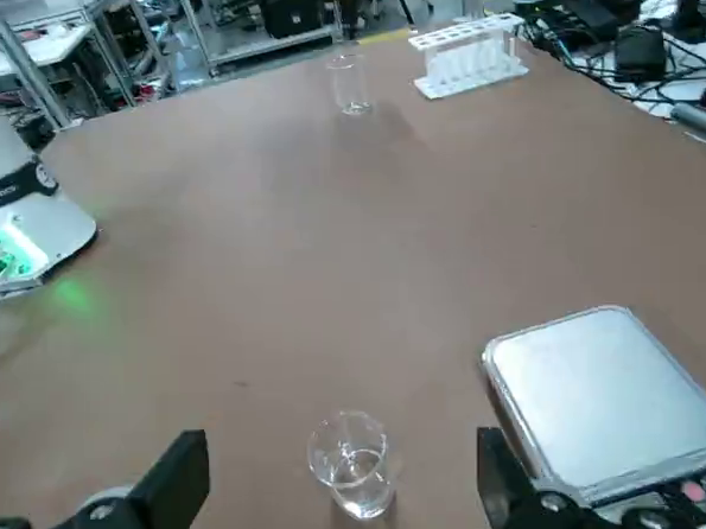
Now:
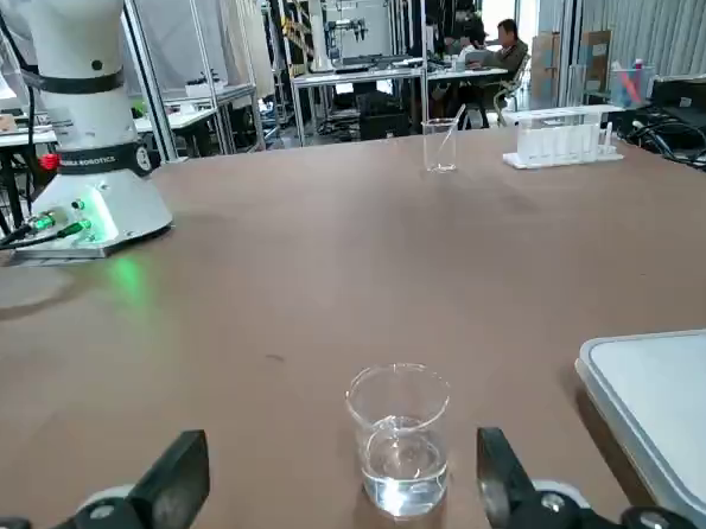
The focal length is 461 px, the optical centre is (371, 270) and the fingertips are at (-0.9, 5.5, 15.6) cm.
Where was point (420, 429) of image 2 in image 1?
[370, 449]
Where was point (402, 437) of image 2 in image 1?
[358, 454]
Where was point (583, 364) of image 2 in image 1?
[487, 363]
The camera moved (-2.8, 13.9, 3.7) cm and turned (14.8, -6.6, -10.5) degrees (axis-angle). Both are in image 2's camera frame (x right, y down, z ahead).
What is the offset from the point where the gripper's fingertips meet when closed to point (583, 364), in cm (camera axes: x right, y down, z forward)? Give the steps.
In image 1: (487, 363)
Lens distortion: small
Corrected for the turn = (487, 363) rotated by (-14.8, 6.6, 10.5) degrees = (527, 531)
Shift in y = 531 - 364 = 167 px
Pixels from centre = 531 - 270 = 261 px
Depth = (focal length * move down - pixels from centre * move ahead) / shift = (461 * 13.9 - 261 * 3.7) / 167 = (6407.9 - 965.7) / 167 = 5442.2 / 167 = 32.6 cm
Right of the camera: about 15.1 cm
Down from the camera: about 6.8 cm
From the fingertips = (right, down, depth) - fingertips = (15.1, 6.8, 32.6) - (-0.9, 5.5, 15.6) = (16.0, 1.3, 17.0) cm
Between the fingers? no
